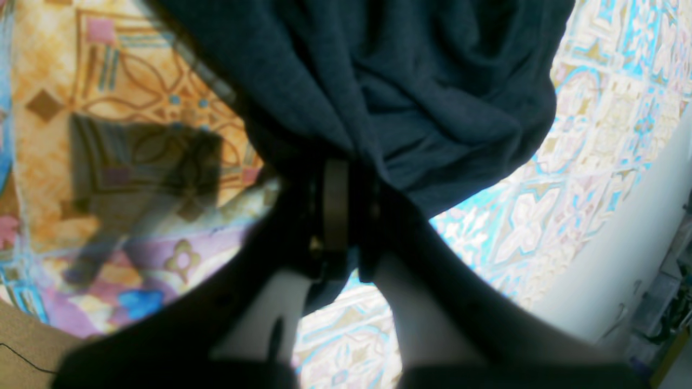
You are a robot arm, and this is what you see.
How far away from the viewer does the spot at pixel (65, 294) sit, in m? 0.104 metres.
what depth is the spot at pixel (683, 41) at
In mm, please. 295 millimetres.
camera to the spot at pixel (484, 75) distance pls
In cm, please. 13.2 centimetres.
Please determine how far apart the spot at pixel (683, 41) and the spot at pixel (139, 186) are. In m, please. 0.486 metres.
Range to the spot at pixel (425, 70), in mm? 121 millimetres.
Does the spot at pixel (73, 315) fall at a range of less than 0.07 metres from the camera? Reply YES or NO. NO.
